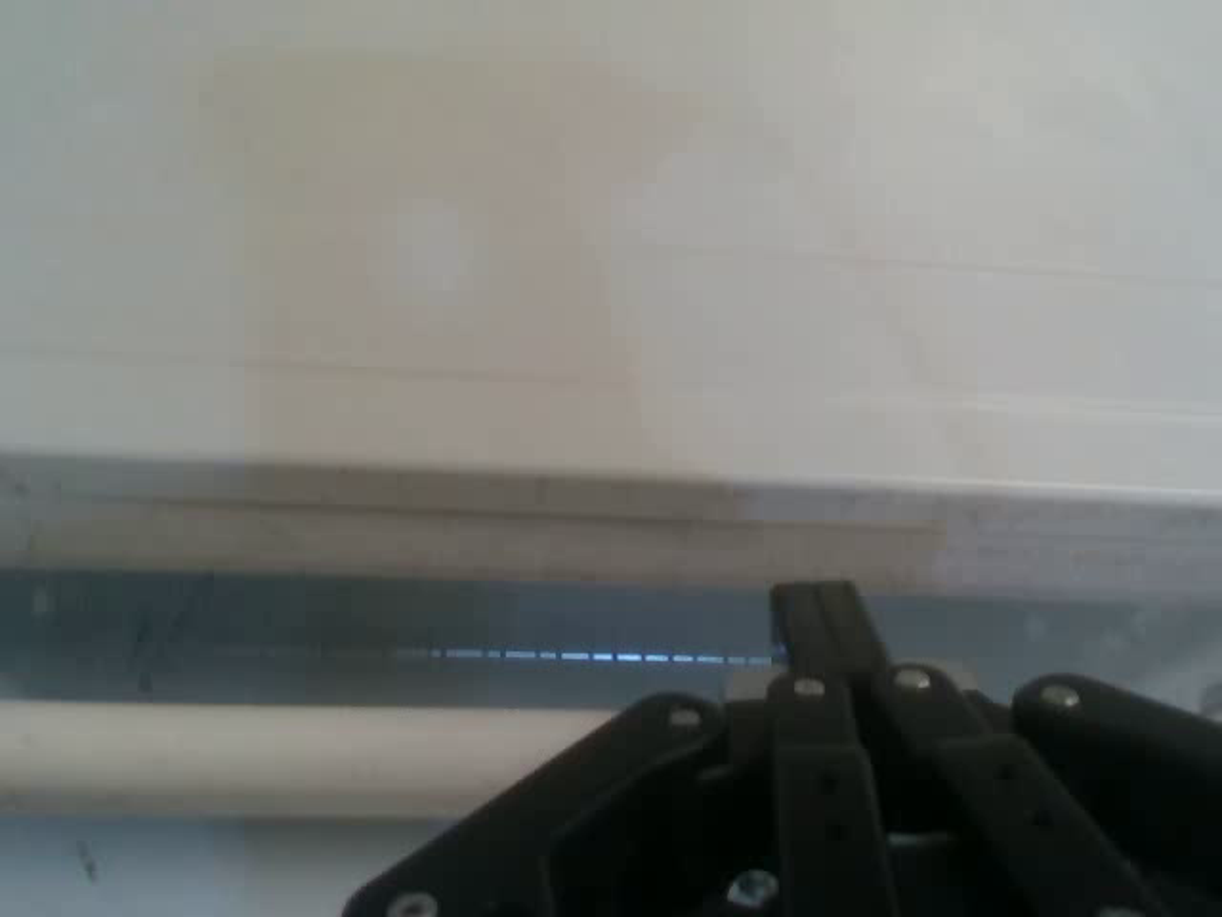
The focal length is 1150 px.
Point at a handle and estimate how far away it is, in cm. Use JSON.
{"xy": [231, 759], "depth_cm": 19.8}
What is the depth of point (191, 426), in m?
0.208
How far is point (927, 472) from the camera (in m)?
0.225
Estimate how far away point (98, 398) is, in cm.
20.9
